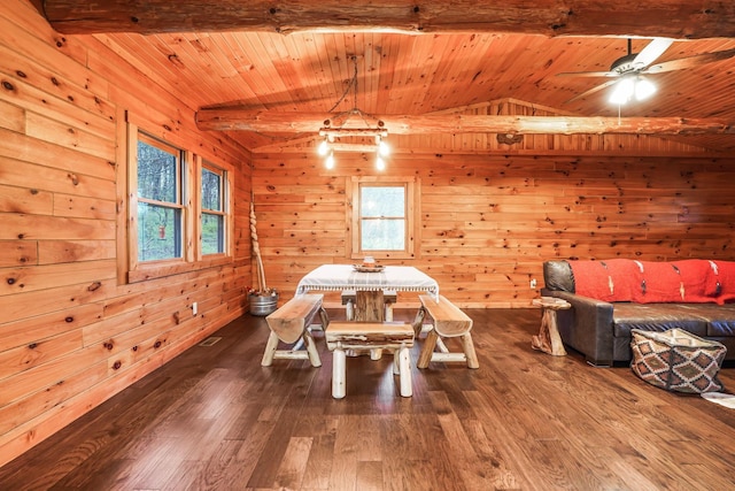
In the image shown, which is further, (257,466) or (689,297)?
(689,297)

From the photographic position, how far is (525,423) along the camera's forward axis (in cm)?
198

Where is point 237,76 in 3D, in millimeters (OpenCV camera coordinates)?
(-1256, -1626, 3146)

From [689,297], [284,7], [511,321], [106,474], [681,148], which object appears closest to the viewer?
[106,474]

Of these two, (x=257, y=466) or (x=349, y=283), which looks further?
(x=349, y=283)

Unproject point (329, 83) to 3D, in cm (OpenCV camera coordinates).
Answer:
(-43, -180, 362)

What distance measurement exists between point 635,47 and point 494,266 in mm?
3149

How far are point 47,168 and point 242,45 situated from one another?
168cm

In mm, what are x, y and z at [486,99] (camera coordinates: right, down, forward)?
(1815, -2227, 4988)

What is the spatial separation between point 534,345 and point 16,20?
4.48 metres

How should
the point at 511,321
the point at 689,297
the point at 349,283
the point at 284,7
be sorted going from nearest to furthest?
1. the point at 284,7
2. the point at 349,283
3. the point at 689,297
4. the point at 511,321

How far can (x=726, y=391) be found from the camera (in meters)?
2.38

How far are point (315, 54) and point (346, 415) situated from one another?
9.86ft

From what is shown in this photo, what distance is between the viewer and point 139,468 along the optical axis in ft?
5.23

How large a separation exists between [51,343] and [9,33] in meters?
1.66

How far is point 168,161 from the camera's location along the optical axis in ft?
10.5

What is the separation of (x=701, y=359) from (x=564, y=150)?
3828 mm

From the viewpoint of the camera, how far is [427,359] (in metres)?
2.79

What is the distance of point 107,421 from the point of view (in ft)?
6.56

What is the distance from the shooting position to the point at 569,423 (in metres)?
1.98

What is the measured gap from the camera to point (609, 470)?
5.17 feet

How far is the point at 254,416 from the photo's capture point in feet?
6.74

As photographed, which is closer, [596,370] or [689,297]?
[596,370]
